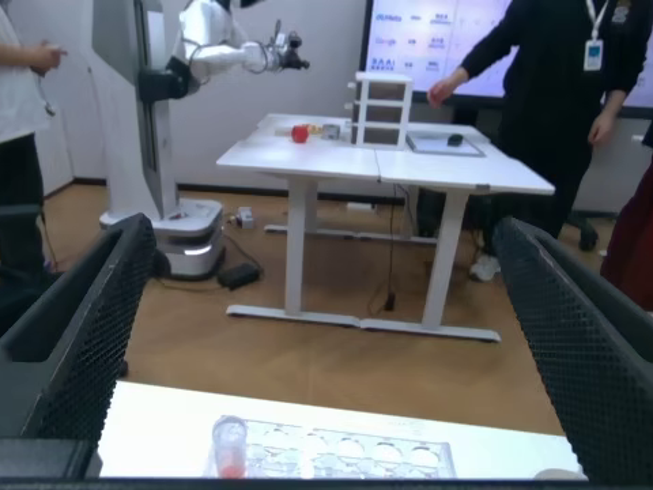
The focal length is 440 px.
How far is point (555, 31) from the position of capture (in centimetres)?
169.5

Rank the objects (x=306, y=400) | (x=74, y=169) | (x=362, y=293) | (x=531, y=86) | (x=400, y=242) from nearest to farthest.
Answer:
(x=306, y=400)
(x=531, y=86)
(x=362, y=293)
(x=400, y=242)
(x=74, y=169)

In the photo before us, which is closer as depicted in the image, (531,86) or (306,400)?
(306,400)

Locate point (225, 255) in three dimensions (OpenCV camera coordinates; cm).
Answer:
(-56.9, 5.7, 244.2)

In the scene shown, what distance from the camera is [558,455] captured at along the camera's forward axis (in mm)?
536

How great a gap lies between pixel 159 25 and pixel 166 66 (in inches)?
8.45

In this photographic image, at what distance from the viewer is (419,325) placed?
1.931 meters

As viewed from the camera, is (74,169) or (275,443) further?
(74,169)

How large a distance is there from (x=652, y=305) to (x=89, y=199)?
3.477 m

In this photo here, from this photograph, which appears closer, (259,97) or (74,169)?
(259,97)

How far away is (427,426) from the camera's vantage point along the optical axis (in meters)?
0.559

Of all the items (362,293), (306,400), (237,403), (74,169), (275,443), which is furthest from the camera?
(74,169)

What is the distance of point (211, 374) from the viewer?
1608 millimetres

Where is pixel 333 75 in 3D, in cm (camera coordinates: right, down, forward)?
(4.7, -114.0, 299.4)

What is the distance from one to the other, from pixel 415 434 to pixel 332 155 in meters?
1.361

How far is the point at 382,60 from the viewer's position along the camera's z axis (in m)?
2.642

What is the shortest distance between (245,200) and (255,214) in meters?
0.281

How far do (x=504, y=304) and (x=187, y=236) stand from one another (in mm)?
1577

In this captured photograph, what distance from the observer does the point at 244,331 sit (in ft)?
6.113

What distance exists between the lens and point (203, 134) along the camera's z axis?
3.246 m

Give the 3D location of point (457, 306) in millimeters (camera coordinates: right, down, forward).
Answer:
(623, 296, 2159)

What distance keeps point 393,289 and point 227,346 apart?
36.61 inches

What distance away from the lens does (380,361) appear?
1.759 m
